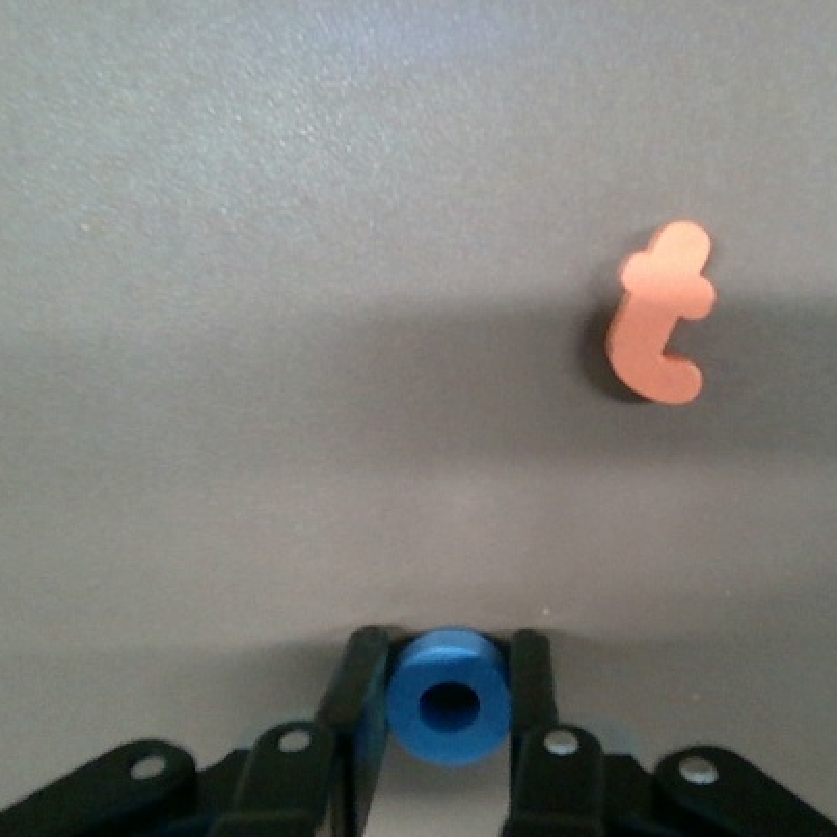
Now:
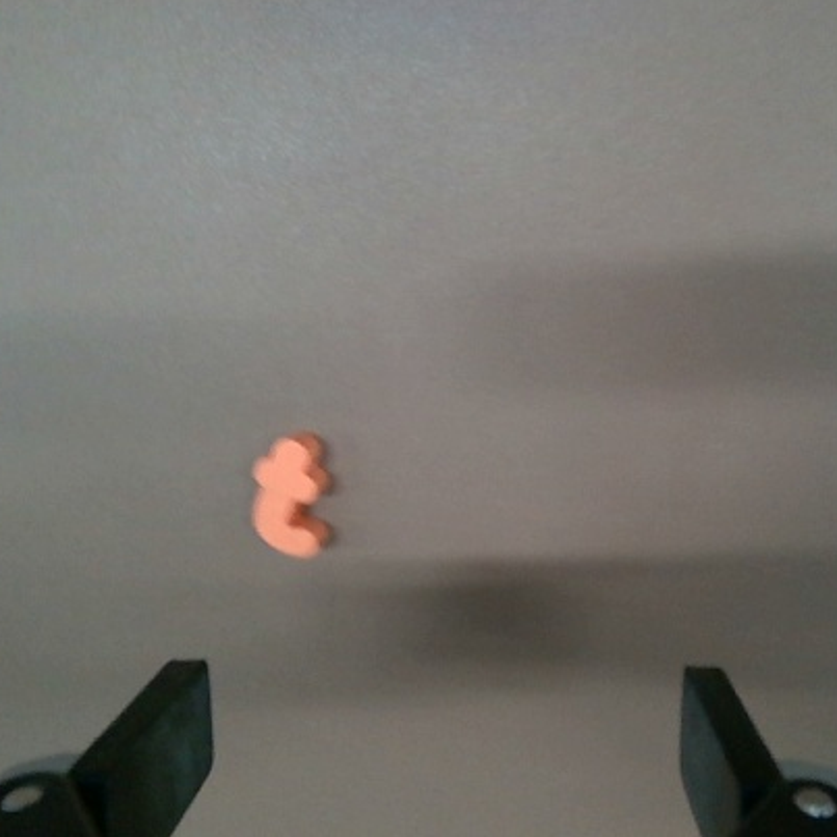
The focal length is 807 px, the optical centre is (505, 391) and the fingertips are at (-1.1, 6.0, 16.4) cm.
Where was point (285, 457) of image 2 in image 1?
[671, 249]
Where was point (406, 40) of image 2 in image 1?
out of view
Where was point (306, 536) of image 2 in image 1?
[691, 376]
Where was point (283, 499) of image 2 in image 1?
[664, 315]
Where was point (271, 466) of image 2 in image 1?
[648, 262]
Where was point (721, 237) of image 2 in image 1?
out of view
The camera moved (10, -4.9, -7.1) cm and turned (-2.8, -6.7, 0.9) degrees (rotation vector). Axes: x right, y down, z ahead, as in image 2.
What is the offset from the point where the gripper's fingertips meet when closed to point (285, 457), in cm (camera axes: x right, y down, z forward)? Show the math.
Same point in image 1: (671, 249)
Lens distortion: small
Corrected for the turn = (671, 249) rotated by (2.8, 6.7, -0.9) degrees = (772, 199)
Shift in x = 772 - 285 = 487 px
Pixels from centre = 772 - 505 = 267 px
Depth = (focal length · move right - pixels from centre · move ahead) / shift = (807 · 10 - 267 · (-7.1)) / 487 = (8070 - (-1895.7)) / 487 = 9965.7 / 487 = 20.5 cm
Right of the camera = (x - centre x) · depth / focal length = (285 - 505) · 20.5 / 807 = -5.6 cm
Down from the camera = (y - centre y) · depth / focal length = (457 - 391) · 20.5 / 807 = 1.7 cm
Offset = (right, down, depth) - fingertips = (-5.6, 1.7, 20.5) - (-1.1, 6.0, 16.4) = (-4.5, -4.3, 4.1) cm
Would closing now pinch that exact spot? no
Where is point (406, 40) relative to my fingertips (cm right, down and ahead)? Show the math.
Same point in image 1: out of view, so can't triangulate
Depth by eye ≈ 18.4 cm
Right of the camera = (x - centre x) · depth / focal length = (406 - 505) · 18.4 / 807 = -2.3 cm
Down from the camera = (y - centre y) · depth / focal length = (40 - 391) · 18.4 / 807 = -8.0 cm
Offset = (right, down, depth) - fingertips = (-2.3, -8.0, 18.4) - (-1.1, 6.0, 16.4) = (-1.2, -14.0, 2.0) cm
Would closing now pinch that exact spot? no
